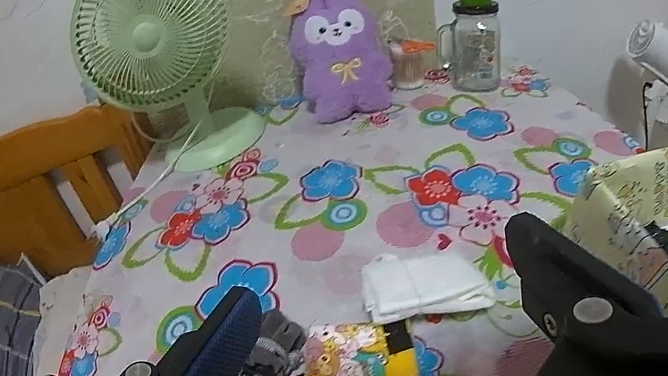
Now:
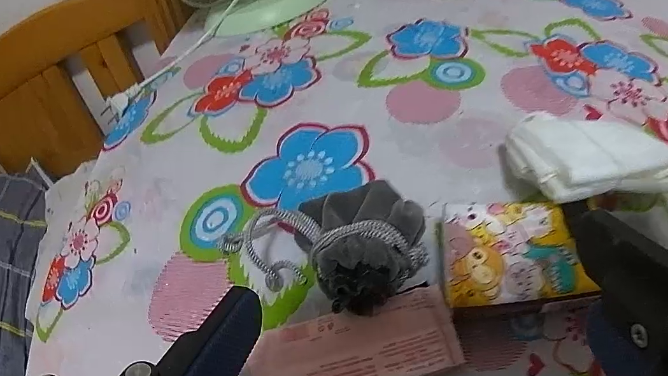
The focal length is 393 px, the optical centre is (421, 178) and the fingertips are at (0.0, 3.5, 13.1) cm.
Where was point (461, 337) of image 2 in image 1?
out of view
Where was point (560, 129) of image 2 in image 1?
[390, 269]
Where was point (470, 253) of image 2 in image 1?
[320, 357]
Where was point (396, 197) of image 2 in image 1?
[282, 321]
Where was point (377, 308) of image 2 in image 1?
out of view
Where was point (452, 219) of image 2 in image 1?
[312, 335]
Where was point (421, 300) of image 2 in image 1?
out of view
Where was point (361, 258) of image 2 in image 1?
[256, 359]
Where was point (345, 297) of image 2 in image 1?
out of view
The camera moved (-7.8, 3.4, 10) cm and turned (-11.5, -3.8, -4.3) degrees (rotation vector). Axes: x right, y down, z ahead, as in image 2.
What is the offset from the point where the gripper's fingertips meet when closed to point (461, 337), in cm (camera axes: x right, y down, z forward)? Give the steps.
Same point in image 1: out of view, so can't triangulate
Estimated depth ≈ 15.9 cm
Right of the camera ≈ 1.7 cm
Down from the camera ≈ 6.8 cm
From the fingertips = (right, down, depth) - fingertips = (1.7, 6.8, 15.9) - (0.0, 3.5, 13.1) = (1.7, 3.3, 2.8) cm
Between the fingers? no
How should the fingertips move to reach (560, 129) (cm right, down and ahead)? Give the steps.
Same point in image 1: (390, 269)
Lens distortion: small
Without the rotation = (390, 269) rotated by (11.5, 3.8, 4.3) degrees = (413, 187)
Shift in x = 413 - 560 = -147 px
Pixels from centre = 413 - 421 = -8 px
Depth = (focal length × move right - pixels from centre × move ahead) / shift = (393 × (-7.8) - (-8) × 10) / (-147) = (-3065.4 - (-80)) / (-147) = -2985.4 / (-147) = 20.3 cm
Right of the camera ≈ 7.6 cm
Down from the camera ≈ -2.7 cm
From the fingertips = (right, down, depth) - fingertips = (7.6, -2.7, 20.3) - (0.0, 3.5, 13.1) = (7.6, -6.2, 7.2) cm
Between the fingers? no
